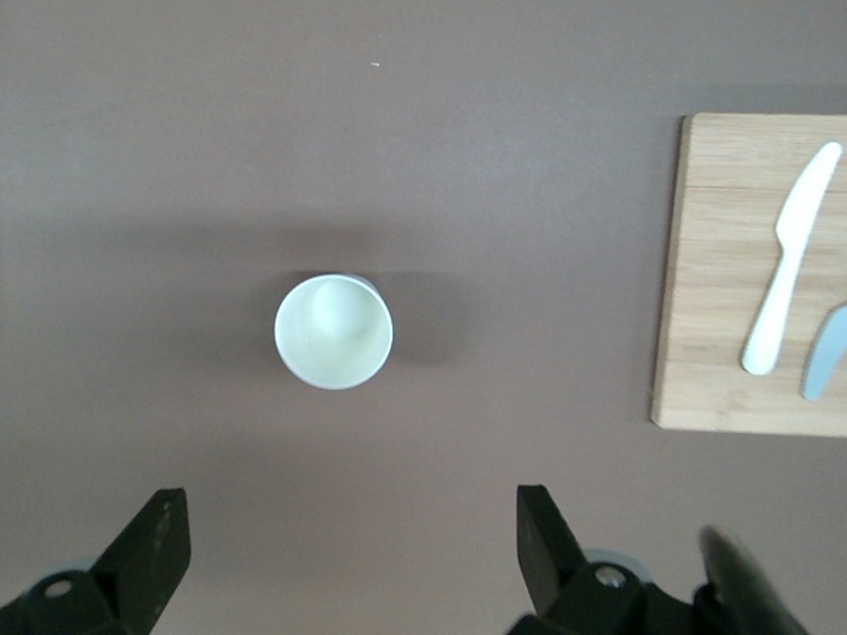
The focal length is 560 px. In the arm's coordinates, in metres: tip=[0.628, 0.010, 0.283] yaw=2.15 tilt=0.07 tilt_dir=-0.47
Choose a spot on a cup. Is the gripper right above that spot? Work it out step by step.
Cup: pixel (332, 331)
Where the gripper would land: (391, 322)
Gap right in the image ~ -0.048 m
Gap up in the image ~ -0.014 m
Image right, in the arm's axes = (cos(yaw), sin(yaw)) = (cos(2.15), sin(2.15)) = (-0.547, 0.837)
Image up, in the arm's axes = (-sin(yaw), cos(yaw)) = (-0.837, -0.547)
Move = gap right * image right + gap up * image up = -0.048 * (-0.547, 0.837) + (-0.014) * (-0.837, -0.547) = (0.038, -0.033) m
Target = tip + move = (0.628, 0.010) + (0.038, -0.033) = (0.666, -0.023) m
Distance to move = sqrt(0.038**2 + (-0.033)**2) = 0.050 m
Lined up (within 0.02 m)? 0.050 >= 0.02, so no
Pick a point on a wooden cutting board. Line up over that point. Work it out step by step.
Wooden cutting board: pixel (742, 162)
Where the gripper would land: (391, 322)
Gap right in the image ~ 0.253 m
Gap up in the image ~ 0.112 m
Image right, in the arm's axes = (cos(yaw), sin(yaw)) = (cos(2.15), sin(2.15)) = (-0.547, 0.837)
Image up, in the arm's axes = (-sin(yaw), cos(yaw)) = (-0.837, -0.547)
Move = gap right * image right + gap up * image up = 0.253 * (-0.547, 0.837) + 0.112 * (-0.837, -0.547) = (-0.232, 0.150) m
Target = tip + move = (0.628, 0.010) + (-0.232, 0.150) = (0.396, 0.160) m
Distance to move = sqrt((-0.232)**2 + 0.150**2) = 0.276 m
Lined up before moving (within 0.02 m)? 0.276 >= 0.02, so no
